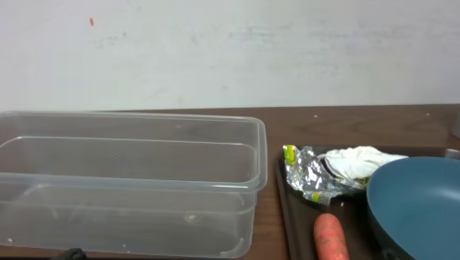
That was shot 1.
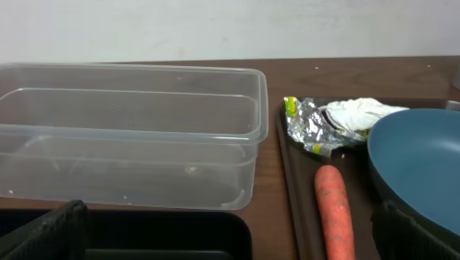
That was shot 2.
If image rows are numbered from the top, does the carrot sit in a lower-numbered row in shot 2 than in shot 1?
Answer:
yes
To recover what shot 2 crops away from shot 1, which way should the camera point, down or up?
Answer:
up
